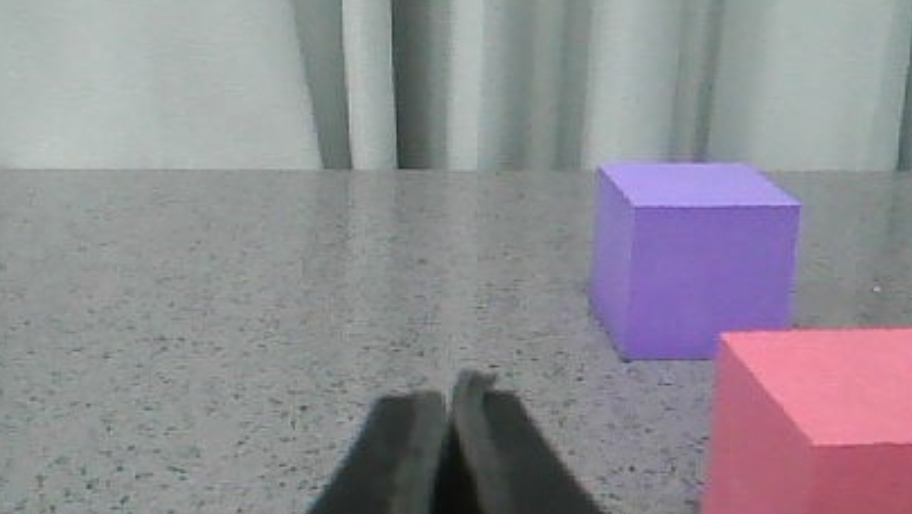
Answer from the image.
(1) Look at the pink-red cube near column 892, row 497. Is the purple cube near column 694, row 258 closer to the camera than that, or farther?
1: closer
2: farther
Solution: 2: farther
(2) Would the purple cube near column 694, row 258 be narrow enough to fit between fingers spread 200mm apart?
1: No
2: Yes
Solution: 2: Yes
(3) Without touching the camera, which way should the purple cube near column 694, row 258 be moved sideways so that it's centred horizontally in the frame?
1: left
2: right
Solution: 1: left
